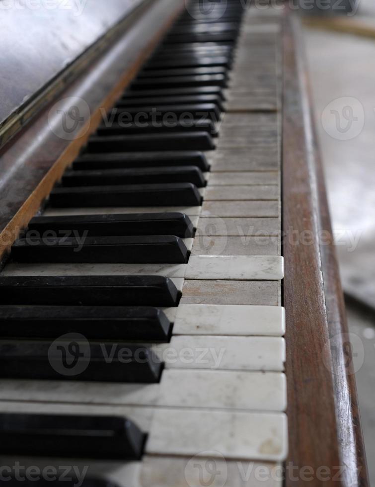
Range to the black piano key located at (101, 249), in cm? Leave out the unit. 40.8
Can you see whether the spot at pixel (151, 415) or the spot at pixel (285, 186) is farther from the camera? spot at pixel (285, 186)
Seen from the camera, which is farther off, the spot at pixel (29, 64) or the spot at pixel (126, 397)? spot at pixel (29, 64)
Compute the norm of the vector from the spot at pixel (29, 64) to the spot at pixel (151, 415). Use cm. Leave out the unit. 26.1
